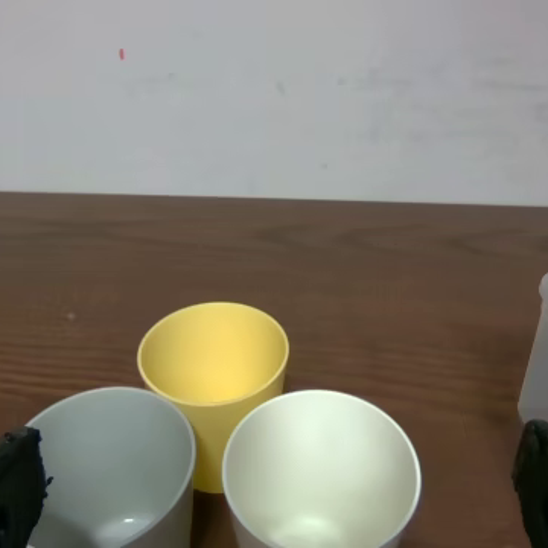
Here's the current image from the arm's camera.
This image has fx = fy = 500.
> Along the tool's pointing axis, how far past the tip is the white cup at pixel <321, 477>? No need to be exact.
4 in
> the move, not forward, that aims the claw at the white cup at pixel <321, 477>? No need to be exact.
1 in right, 5 in down
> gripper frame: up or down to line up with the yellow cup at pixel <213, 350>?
down
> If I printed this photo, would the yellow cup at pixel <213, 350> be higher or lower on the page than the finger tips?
higher
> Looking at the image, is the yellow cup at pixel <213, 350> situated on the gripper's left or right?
left
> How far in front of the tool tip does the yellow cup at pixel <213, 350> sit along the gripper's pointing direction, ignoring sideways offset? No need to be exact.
7 in
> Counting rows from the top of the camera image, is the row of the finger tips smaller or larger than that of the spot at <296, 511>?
smaller
